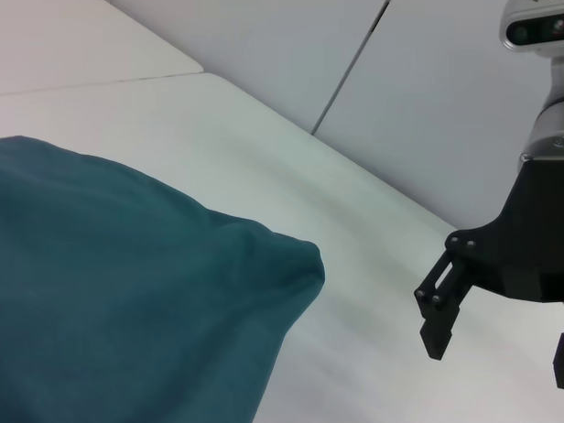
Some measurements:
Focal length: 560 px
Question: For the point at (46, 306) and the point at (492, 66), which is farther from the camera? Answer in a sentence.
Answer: Between the point at (492, 66) and the point at (46, 306), the one that lies farther from the camera is the point at (492, 66).

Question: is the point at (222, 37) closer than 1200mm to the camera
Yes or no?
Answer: Yes

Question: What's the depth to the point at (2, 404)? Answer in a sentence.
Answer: The z-distance from the camera to the point at (2, 404) is 197mm.

